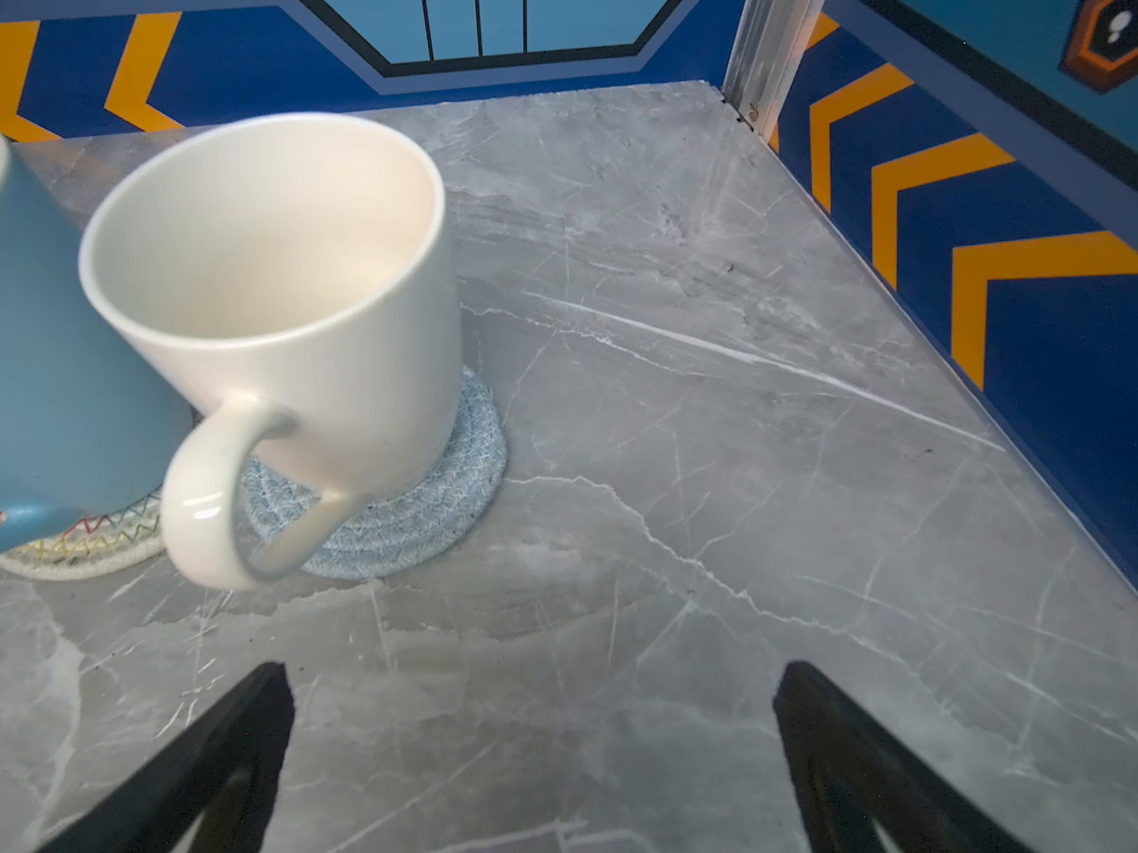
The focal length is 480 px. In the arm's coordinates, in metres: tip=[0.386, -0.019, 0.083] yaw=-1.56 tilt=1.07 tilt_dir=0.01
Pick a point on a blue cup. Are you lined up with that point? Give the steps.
Blue cup: at (28, 419)
Going straight down, the gripper lands at: (532, 716)
Offset right in the image ≈ -0.139 m
Offset up in the image ≈ 0.062 m
Image right, in the arm's axes = (cos(yaw), sin(yaw)) = (cos(-1.56), sin(-1.56)) = (0.011, -1.000)
Image up, in the arm's axes = (-sin(yaw), cos(yaw)) = (1.000, 0.011)
Move = offset right × image right + offset up × image up = -0.139 × (0.011, -1.000) + 0.062 × (1.000, 0.011) = (0.060, 0.140) m
New position = tip + move = (0.386, -0.019) + (0.060, 0.140) = (0.446, 0.121) m
Distance to move = √(0.060² + 0.140²) = 0.152 m
Lined up (within 0.02 m)? 0.152 ≥ 0.02, so no
